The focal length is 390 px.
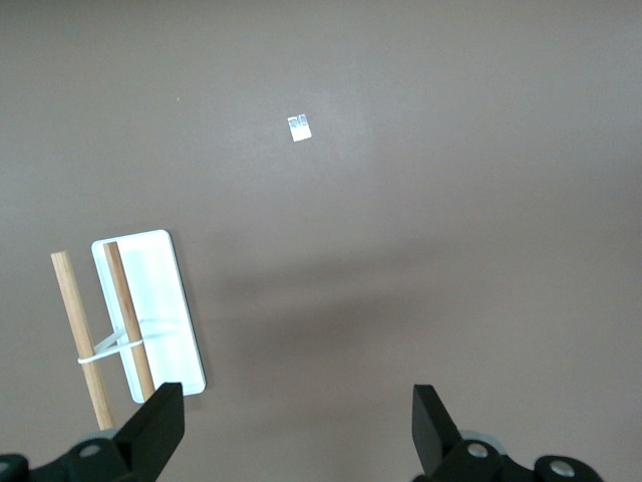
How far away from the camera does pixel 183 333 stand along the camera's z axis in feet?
1.806

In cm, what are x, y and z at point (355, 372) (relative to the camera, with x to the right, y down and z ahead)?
(4.6, 18.5, 56.9)

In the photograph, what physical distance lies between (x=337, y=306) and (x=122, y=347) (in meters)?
0.275

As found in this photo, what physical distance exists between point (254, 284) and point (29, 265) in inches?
12.31

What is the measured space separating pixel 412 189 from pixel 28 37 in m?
0.535

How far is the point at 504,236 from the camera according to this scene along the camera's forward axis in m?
0.546

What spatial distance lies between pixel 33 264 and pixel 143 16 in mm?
366

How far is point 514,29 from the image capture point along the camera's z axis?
0.507 m

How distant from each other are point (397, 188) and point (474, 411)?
35.5cm

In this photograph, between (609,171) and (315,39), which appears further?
(609,171)

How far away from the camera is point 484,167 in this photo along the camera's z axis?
532 mm

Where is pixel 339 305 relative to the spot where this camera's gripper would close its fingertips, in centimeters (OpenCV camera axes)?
(3.2, 2.4, 39.0)

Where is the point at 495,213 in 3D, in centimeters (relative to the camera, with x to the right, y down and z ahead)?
(23.9, -4.5, 54.1)

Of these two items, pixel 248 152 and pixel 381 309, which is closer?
pixel 248 152

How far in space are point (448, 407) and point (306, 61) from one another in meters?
0.532

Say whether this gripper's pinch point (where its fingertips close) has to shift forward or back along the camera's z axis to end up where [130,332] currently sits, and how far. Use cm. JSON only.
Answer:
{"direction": "forward", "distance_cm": 27.7}

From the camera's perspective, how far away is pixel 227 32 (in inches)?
19.65

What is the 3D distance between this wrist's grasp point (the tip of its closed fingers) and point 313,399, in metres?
0.442

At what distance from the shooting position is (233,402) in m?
0.571

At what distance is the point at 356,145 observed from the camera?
523 mm

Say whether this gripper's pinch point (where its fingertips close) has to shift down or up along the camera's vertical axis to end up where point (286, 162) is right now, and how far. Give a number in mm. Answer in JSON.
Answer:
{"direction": "up", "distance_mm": 174}

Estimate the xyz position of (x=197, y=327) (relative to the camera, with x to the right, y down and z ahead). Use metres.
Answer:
(-0.181, 0.118, 0.554)

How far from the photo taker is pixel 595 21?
50.9 cm

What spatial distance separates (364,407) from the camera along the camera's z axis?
57.8 centimetres
